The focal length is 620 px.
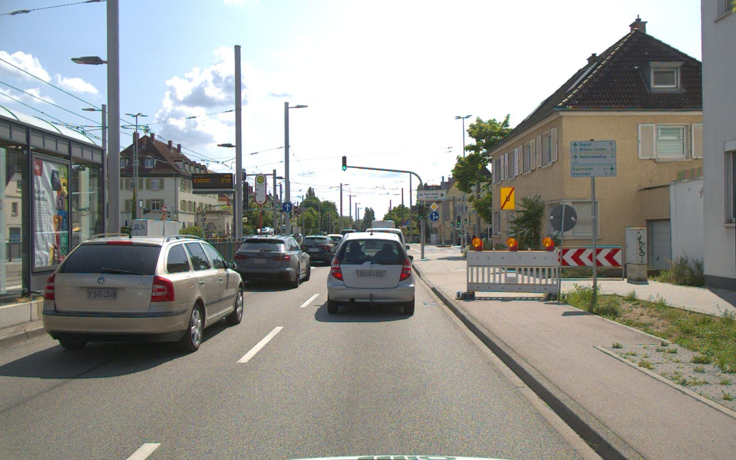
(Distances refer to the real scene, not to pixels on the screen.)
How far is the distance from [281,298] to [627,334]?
347 inches

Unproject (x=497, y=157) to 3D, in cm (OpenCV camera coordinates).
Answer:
(717, -382, 3589)

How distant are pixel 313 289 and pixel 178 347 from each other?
1011 centimetres

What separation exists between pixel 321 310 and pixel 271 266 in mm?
4663

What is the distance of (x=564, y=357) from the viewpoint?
729 centimetres

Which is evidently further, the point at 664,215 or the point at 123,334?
the point at 664,215

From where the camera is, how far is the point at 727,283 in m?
14.6

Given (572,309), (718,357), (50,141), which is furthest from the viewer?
(572,309)

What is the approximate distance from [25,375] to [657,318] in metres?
9.41

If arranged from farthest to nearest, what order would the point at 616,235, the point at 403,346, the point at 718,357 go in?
the point at 616,235 > the point at 403,346 > the point at 718,357

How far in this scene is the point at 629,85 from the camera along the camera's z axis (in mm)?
25378

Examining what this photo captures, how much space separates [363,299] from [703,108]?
32.8 ft

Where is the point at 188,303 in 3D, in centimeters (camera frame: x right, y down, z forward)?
(-229, 90, 765)

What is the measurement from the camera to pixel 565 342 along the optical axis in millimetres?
8274

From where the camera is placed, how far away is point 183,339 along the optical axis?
7690 millimetres

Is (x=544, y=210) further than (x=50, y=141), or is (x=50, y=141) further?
(x=544, y=210)

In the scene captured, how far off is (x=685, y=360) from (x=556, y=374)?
160 cm

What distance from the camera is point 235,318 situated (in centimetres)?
1029

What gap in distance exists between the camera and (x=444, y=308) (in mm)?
13491

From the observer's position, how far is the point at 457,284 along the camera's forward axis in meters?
19.5

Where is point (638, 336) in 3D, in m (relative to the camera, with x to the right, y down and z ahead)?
(3.63, 1.45, 8.52)

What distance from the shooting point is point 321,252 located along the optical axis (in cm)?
3000

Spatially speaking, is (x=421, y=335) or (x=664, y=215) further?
(x=664, y=215)
